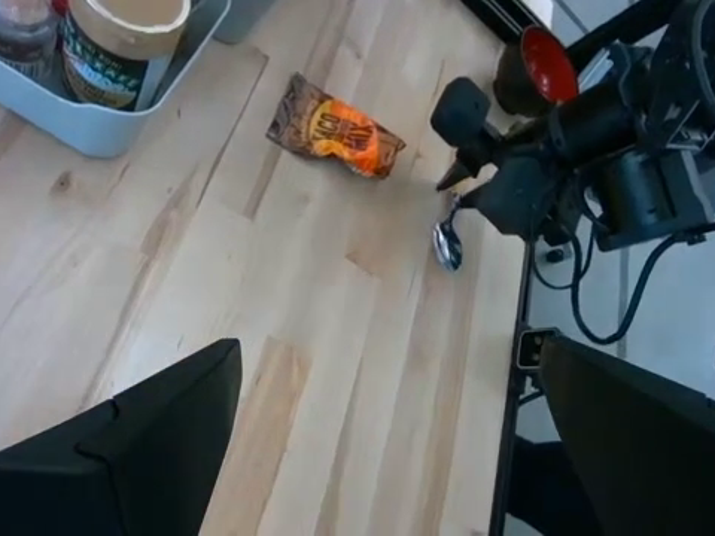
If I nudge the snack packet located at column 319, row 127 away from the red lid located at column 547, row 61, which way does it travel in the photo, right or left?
left

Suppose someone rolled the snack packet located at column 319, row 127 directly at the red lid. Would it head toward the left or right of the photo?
right

